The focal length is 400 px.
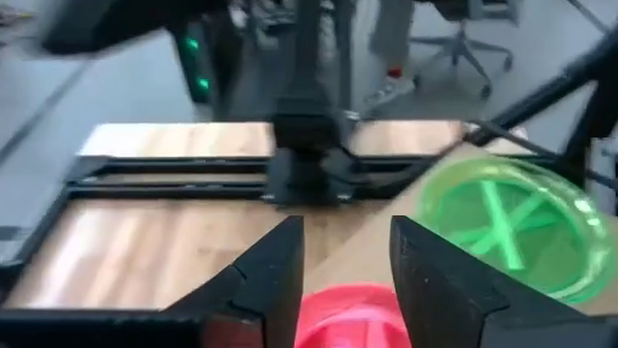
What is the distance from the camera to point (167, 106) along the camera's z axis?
2.35 meters

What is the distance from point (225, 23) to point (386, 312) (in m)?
2.08

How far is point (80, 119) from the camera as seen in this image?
7.576 ft

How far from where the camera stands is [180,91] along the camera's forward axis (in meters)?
2.45

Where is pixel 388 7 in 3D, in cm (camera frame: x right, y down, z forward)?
(35.4, -73.7, 171.9)

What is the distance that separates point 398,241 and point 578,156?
20.00 inches

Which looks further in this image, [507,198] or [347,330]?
[507,198]

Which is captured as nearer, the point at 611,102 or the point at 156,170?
the point at 611,102

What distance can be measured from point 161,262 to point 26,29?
3.71m

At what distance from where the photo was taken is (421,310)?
0.270 ft

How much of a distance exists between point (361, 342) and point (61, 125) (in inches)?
98.94

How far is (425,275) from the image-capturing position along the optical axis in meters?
0.08

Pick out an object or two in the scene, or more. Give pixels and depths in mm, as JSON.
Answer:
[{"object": "pink plate", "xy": [344, 323], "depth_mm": 285}, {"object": "green plate", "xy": [511, 219], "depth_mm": 341}]

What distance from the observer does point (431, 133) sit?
665 millimetres

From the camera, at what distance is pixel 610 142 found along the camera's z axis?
472mm

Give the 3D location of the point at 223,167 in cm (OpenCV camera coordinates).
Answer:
(-13.3, -1.1, 61.7)

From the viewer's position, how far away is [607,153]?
47.4 cm

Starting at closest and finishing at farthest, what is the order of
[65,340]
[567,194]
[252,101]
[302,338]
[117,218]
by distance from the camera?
1. [65,340]
2. [302,338]
3. [567,194]
4. [117,218]
5. [252,101]
